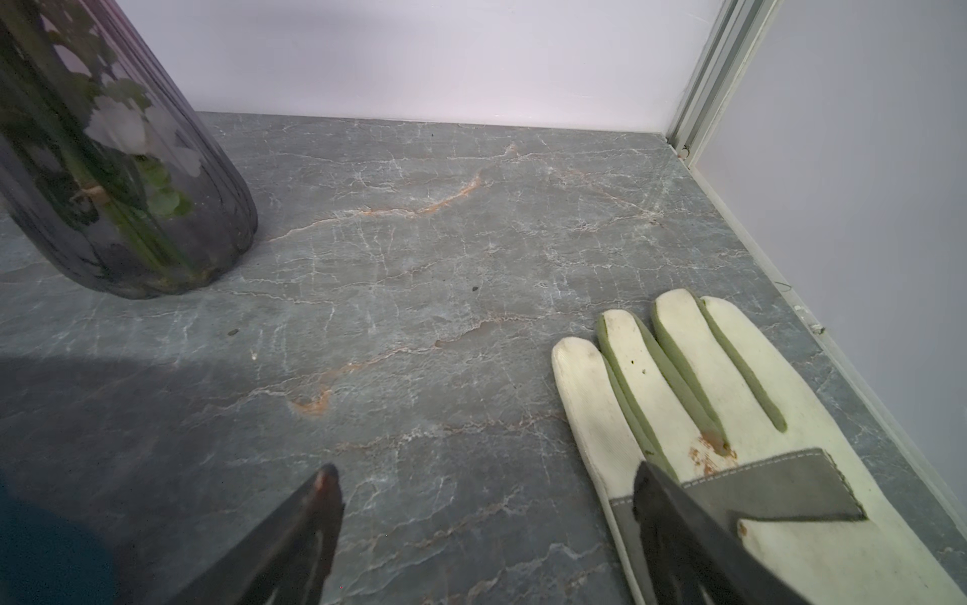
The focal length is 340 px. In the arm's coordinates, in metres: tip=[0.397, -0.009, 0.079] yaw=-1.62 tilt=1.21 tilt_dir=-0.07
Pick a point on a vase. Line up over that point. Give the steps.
Vase: at (126, 194)
Spot straight below the gripper: (480, 537)
Offset right in the image ≈ -0.181 m
Offset up in the image ≈ 0.119 m
Image right, in the arm's axes = (cos(yaw), sin(yaw)) = (cos(-1.62), sin(-1.62)) = (-0.049, -0.999)
Image up, in the arm's axes = (-sin(yaw), cos(yaw)) = (0.999, -0.049)
Move = offset right × image right + offset up × image up = -0.181 × (-0.049, -0.999) + 0.119 × (0.999, -0.049) = (0.128, 0.175) m
Goal = tip + move = (0.397, -0.009) + (0.128, 0.175) = (0.525, 0.166) m
Distance to move = √(0.128² + 0.175²) = 0.217 m
Lined up before moving (within 0.02 m)? 0.217 ≥ 0.02, so no
